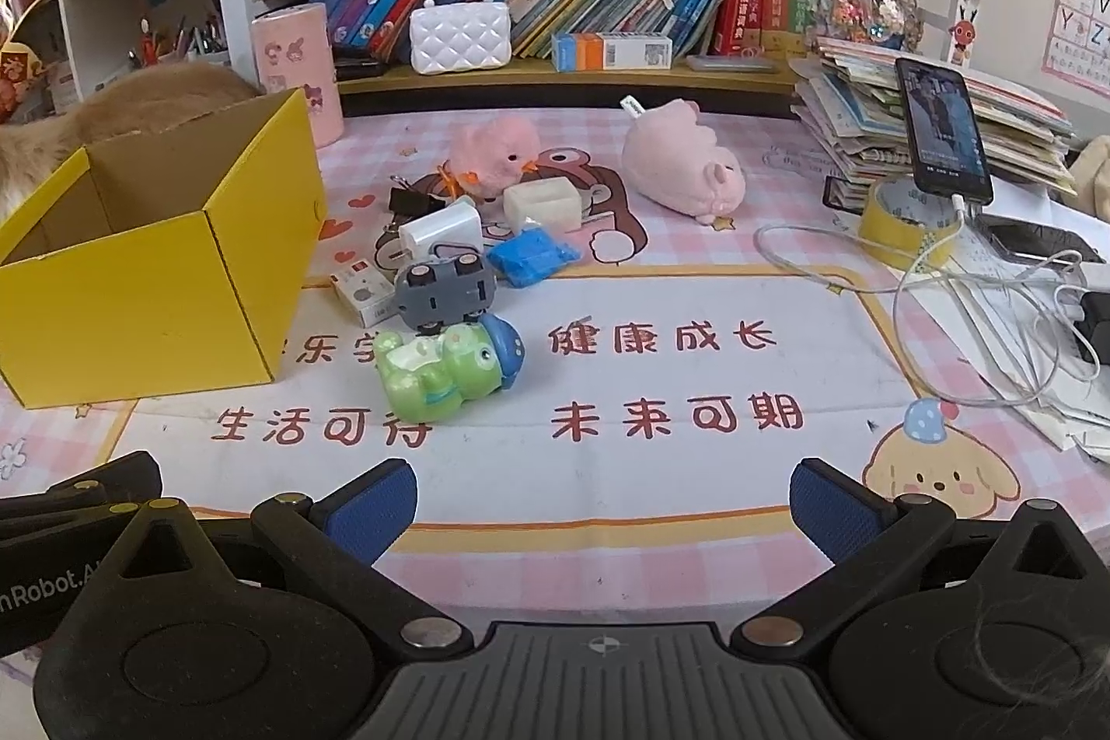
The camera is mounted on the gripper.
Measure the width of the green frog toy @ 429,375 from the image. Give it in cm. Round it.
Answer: approx. 4 cm
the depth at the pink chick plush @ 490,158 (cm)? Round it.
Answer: approx. 41 cm
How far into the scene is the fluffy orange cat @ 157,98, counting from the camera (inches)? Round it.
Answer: approx. 18 in
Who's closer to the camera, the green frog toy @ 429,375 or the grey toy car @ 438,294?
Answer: the green frog toy
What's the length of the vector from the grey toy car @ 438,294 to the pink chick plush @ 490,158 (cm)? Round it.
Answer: approx. 13 cm
